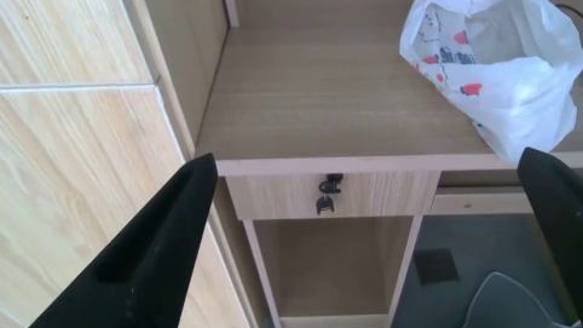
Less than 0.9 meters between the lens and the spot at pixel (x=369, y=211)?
yes

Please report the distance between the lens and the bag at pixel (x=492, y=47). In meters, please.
0.619 meters

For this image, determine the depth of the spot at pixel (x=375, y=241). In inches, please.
40.7 inches

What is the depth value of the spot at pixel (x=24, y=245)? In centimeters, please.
62.7 centimeters

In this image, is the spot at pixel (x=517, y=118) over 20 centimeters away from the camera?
yes

